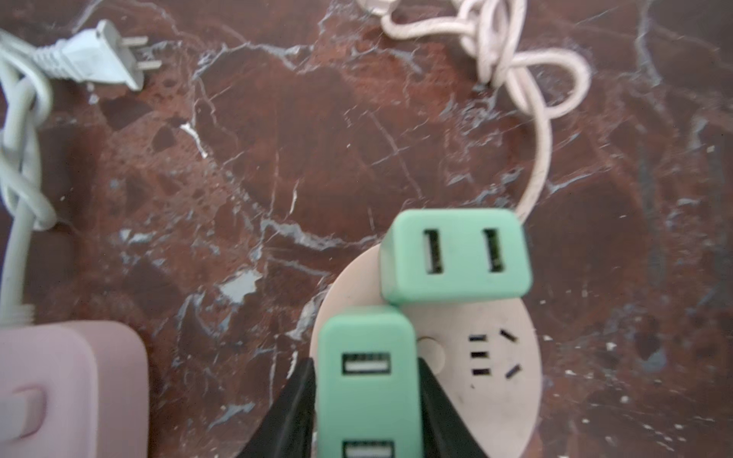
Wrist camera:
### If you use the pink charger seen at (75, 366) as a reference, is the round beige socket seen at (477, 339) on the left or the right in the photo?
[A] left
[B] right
B

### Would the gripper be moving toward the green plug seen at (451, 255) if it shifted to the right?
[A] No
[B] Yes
B

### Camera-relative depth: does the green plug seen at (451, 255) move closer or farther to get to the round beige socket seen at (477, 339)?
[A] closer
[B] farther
B

